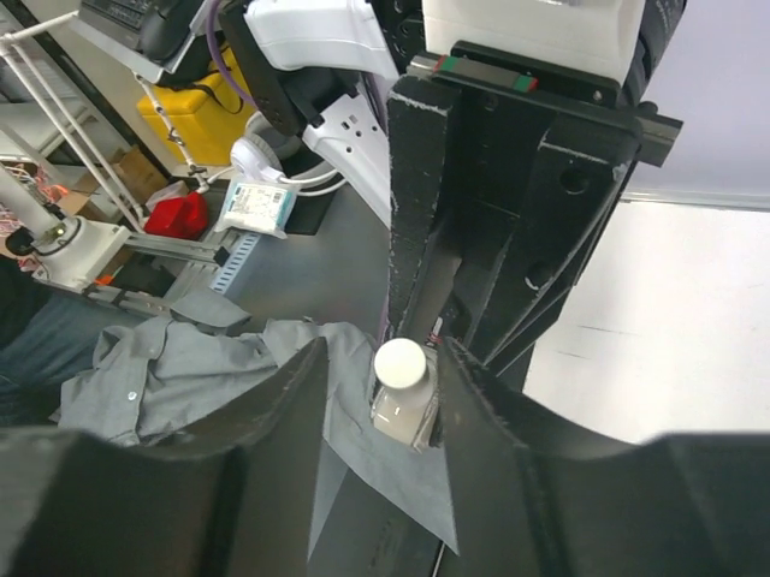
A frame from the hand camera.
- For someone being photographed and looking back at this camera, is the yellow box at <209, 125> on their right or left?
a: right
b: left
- a
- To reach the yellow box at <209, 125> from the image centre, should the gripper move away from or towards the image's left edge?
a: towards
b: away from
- a
